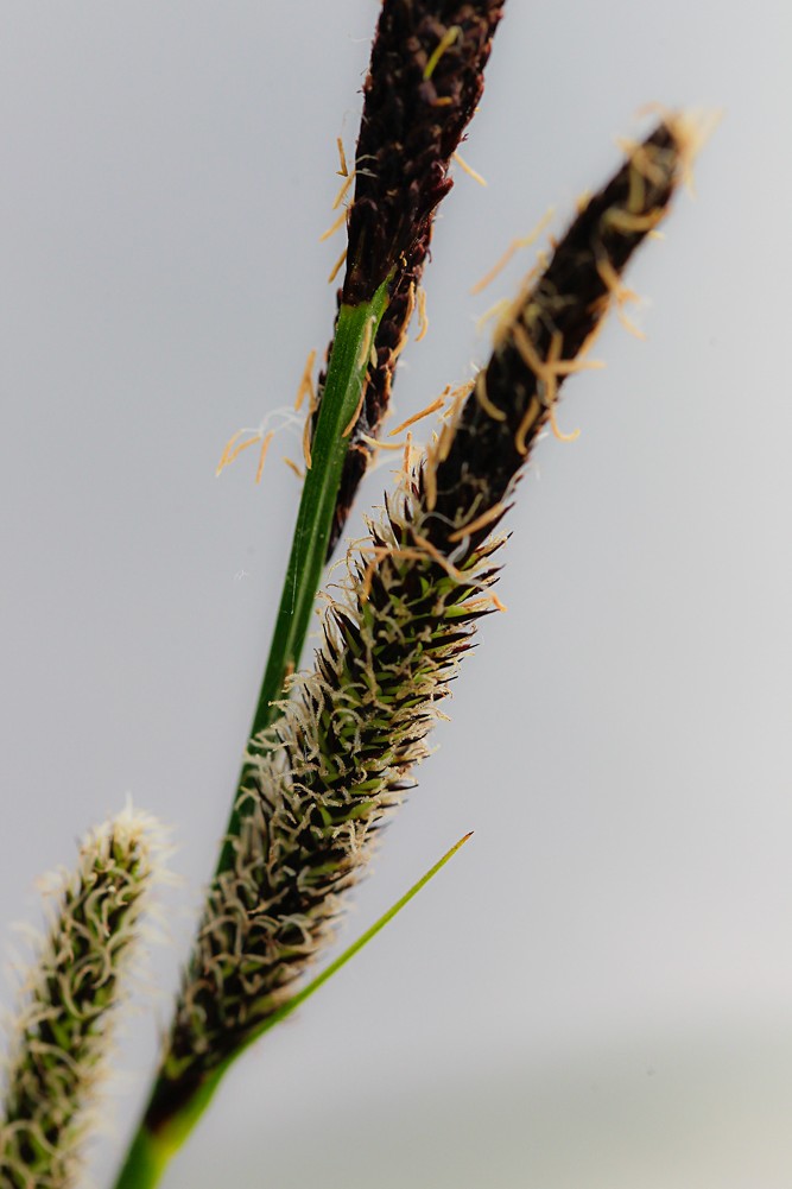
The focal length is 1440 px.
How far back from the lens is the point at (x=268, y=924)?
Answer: 5.9cm.
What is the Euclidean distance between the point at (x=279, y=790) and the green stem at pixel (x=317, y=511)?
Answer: 1.2cm.
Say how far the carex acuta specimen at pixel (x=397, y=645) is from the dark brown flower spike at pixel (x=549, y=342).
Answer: 1.3cm.
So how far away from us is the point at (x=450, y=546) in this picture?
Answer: 5.2cm.
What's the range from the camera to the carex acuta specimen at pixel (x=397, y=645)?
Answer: 5.4cm.
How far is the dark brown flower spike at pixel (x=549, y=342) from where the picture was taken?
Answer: 4.7cm.
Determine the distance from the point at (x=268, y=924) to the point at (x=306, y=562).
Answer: 1.5cm.
